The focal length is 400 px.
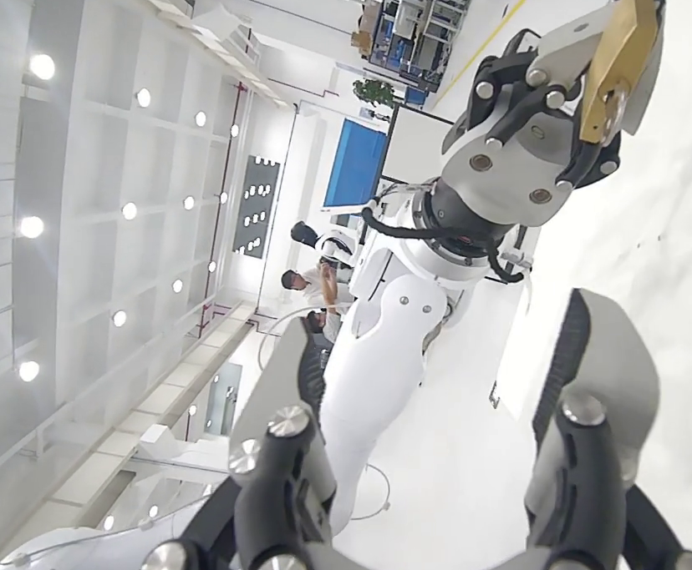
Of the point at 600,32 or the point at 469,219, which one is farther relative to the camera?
the point at 469,219

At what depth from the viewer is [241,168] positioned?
685.7cm

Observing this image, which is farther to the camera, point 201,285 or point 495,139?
point 201,285

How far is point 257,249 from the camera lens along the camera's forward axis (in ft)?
23.119

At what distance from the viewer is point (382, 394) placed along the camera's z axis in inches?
13.30

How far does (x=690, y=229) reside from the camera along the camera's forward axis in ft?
0.876

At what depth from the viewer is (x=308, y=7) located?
5040mm

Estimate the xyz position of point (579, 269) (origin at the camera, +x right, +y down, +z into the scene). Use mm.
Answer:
(258, -18, 406)

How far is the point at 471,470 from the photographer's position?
2080mm

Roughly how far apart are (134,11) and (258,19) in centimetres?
132.1

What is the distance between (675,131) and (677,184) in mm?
53

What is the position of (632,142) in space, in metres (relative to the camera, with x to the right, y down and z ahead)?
(0.283, -0.143, 0.362)

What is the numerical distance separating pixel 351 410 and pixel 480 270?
164 mm

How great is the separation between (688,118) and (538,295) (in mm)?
246

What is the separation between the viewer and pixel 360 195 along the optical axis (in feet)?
8.081

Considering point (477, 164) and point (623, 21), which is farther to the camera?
point (477, 164)

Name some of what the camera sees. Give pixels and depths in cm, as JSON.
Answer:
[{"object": "padlock", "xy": [618, 64], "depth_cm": 13.3}]

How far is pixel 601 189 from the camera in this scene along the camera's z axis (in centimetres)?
39.7
